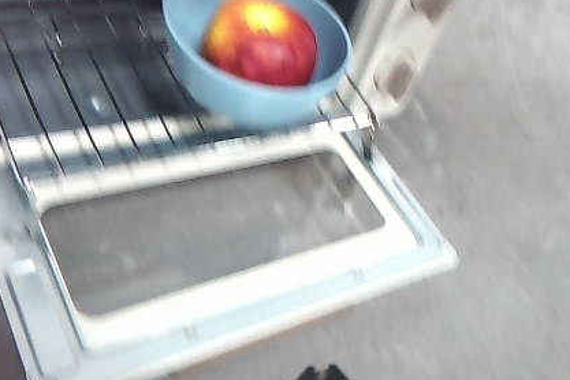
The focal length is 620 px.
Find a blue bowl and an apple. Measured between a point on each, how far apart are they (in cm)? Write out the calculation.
Blue bowl: at (256, 105), depth ≈ 37.8 cm
Apple: at (260, 40), depth ≈ 37.3 cm
Gap across the image ≈ 3.9 cm
Depth gap = 37.8 − 37.3 = 0.5 cm
Total distance = √(gap across the image² + depth gap²) = √(3.9² + 0.5²) = 3.9 cm
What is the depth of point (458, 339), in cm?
46.7
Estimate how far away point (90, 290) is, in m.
0.401
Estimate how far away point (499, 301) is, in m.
0.503
